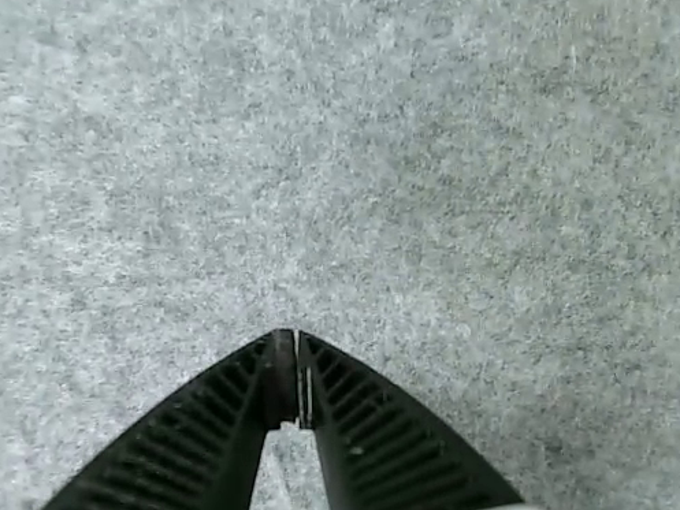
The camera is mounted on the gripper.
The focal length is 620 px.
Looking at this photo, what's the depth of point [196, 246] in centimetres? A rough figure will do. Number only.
17
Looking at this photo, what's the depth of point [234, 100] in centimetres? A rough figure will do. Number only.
16
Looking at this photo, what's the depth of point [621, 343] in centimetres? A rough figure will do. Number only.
18
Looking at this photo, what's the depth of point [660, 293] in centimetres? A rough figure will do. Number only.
18
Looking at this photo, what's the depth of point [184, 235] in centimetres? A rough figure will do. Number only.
17
